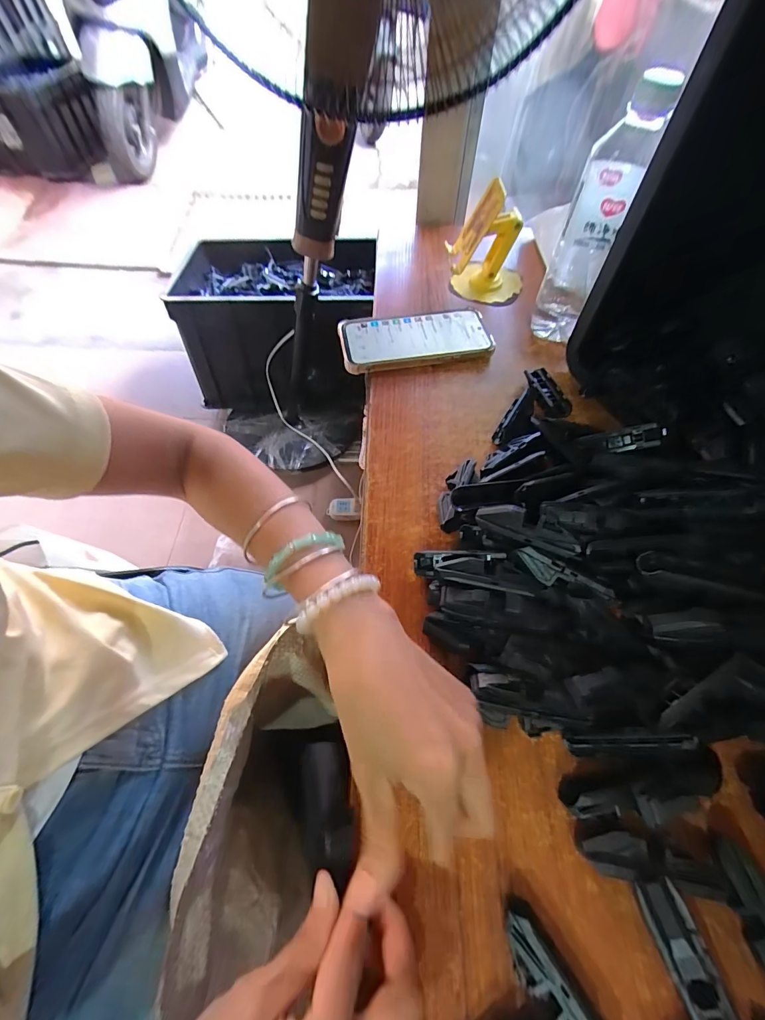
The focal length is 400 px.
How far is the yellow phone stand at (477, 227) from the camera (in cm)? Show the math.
Edge pixels: (495, 177), (492, 305)
True span across the view: about 15.5 cm
Span in the image = sqrt((495 - 492)^2 + (305 - 177)^2) = 128 px
Distance = focal length * true span / span in the image = 400 * 15.5 / 128 = 48.4 cm
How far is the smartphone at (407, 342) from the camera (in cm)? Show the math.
Edge pixels: (342, 354), (492, 336)
True span across the view: about 17.1 cm
Span in the image = sqrt((492 - 342)^2 + (354 - 336)^2) = 151 px
Distance = focal length * true span / span in the image = 400 * 17.1 / 151 = 45.3 cm
